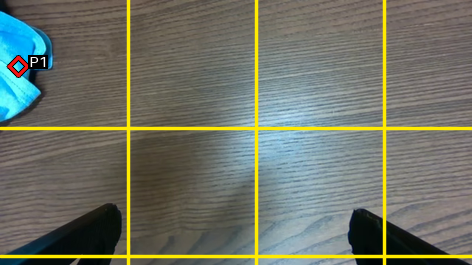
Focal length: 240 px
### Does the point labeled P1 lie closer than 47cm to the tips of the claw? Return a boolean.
true

